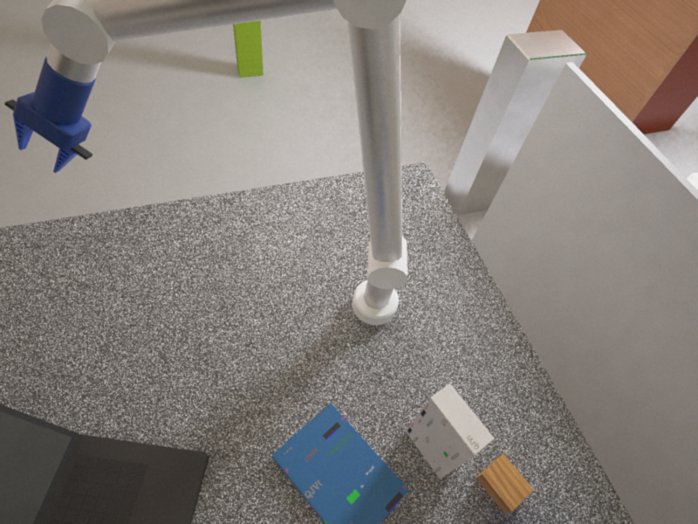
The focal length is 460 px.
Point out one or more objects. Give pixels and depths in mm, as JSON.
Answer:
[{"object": "block", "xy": [504, 484], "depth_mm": 761}, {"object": "box", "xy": [448, 431], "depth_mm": 677}, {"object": "book", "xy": [339, 472], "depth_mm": 760}]

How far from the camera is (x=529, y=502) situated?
2.555ft

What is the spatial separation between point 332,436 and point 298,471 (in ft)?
0.259

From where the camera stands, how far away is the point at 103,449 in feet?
2.443

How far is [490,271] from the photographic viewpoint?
5.324 feet

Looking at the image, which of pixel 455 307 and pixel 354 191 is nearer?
pixel 455 307

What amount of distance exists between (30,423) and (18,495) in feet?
0.322

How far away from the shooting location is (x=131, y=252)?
3.205ft

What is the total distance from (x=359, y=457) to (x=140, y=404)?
39.1 cm

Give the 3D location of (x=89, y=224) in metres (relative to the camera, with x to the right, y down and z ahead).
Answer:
(-0.569, -0.081, 1.006)

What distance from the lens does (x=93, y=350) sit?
84.8 cm

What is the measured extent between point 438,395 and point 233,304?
1.507 ft

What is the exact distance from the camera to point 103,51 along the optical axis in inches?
21.33

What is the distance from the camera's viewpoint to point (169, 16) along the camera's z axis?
49.4cm

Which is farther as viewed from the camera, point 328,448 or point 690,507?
point 690,507

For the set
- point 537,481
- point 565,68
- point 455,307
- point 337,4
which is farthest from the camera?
point 565,68

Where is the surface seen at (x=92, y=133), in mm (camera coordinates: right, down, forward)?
(-1133, -569, 2031)

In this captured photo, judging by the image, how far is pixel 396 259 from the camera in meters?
0.790
